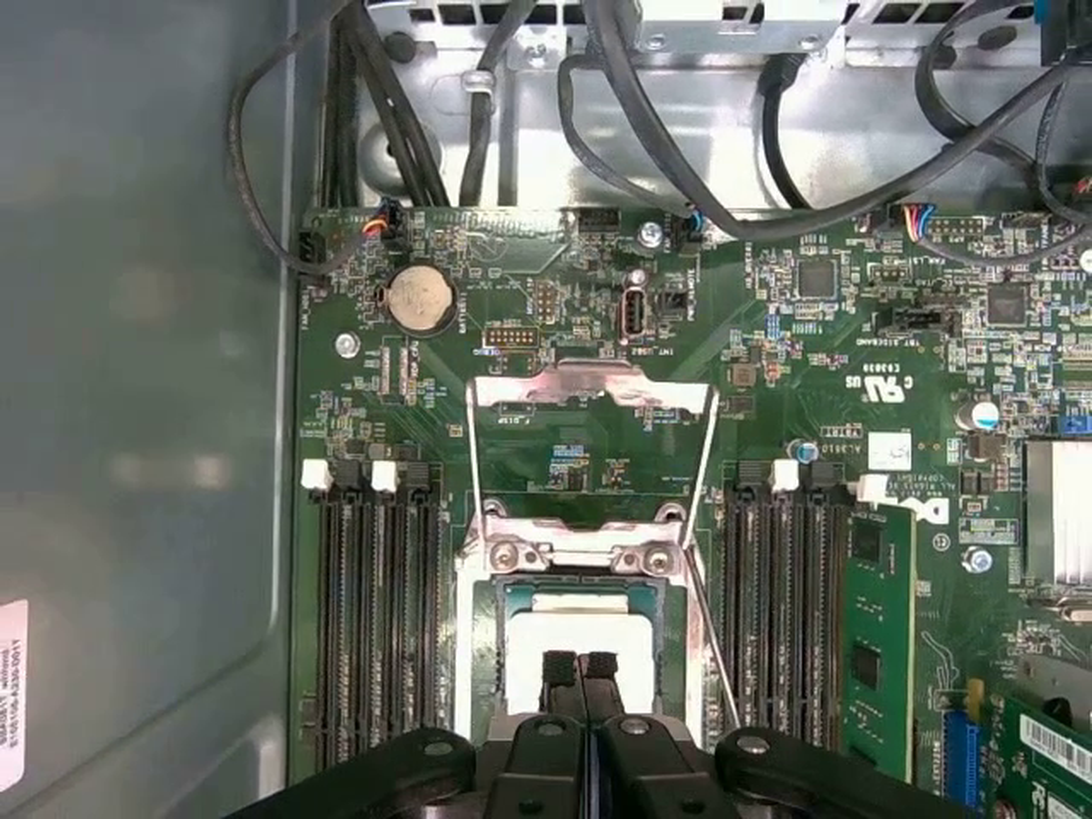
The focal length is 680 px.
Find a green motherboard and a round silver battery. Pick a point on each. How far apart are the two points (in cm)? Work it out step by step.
Green motherboard: pixel (804, 369), depth ≈ 20.8 cm
Round silver battery: pixel (418, 297), depth ≈ 20.8 cm
Difference in the image plane ≈ 12.1 cm
Depth difference = 20.8 − 20.8 = 0.0 cm
Straight-line distance = √(difference in the image plane² + depth difference²) = √(12.1² + 0.0²) = 12.1 cm
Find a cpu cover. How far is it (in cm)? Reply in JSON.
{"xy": [587, 393], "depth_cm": 20.6}
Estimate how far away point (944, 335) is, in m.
0.207
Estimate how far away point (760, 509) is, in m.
0.204
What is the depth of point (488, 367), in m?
0.212
